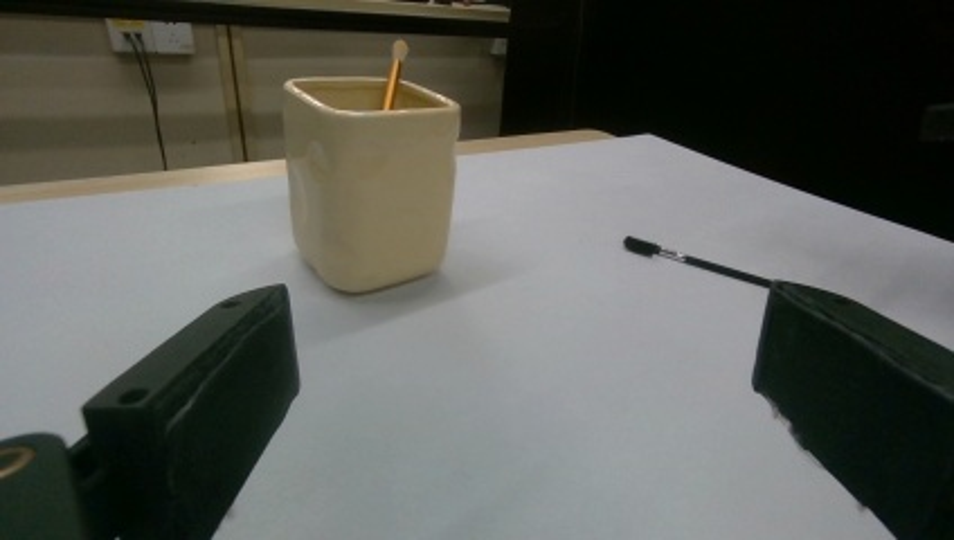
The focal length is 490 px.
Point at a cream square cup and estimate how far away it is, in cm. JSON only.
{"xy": [370, 156], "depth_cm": 24.6}
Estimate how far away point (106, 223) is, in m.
0.333
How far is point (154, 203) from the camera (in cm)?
36.4
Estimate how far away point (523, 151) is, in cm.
58.3
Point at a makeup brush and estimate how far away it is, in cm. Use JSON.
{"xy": [399, 50], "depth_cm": 31.2}
